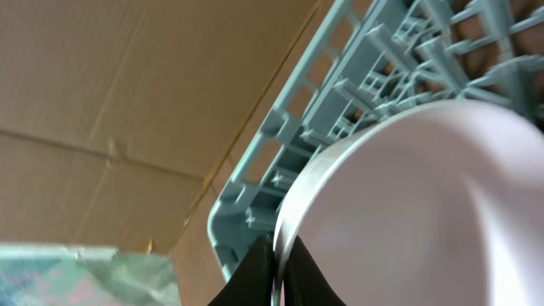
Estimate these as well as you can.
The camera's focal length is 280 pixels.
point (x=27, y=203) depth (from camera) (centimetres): 42.4
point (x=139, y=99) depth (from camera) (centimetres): 41.6
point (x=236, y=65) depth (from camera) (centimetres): 45.5
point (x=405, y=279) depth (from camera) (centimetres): 12.6
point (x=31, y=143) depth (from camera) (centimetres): 38.2
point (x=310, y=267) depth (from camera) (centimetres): 7.1
